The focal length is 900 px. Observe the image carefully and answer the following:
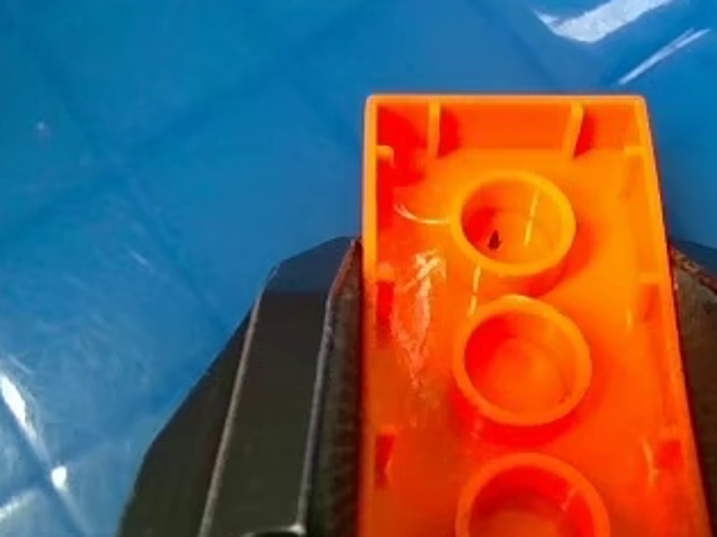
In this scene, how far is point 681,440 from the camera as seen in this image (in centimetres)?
8.2

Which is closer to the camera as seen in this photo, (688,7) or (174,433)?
(174,433)

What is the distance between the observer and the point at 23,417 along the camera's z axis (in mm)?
106

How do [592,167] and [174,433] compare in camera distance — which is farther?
[592,167]

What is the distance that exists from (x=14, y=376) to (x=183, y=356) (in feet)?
0.066

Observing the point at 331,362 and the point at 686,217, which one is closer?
the point at 331,362

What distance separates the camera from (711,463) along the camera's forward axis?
0.256 ft

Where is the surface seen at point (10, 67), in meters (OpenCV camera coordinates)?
(-0.047, -0.027, 0.120)

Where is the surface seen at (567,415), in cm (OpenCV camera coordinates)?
(1.9, 1.3, 8.4)

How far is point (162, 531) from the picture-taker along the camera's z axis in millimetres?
62

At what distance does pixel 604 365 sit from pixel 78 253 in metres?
0.064

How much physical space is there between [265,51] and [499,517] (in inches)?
2.71

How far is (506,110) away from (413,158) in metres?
0.012

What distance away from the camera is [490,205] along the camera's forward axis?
9.8 cm

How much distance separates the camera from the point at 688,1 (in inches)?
4.71

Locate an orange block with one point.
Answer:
(531, 456)

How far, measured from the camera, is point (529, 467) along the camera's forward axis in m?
0.081

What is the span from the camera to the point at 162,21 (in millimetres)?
122
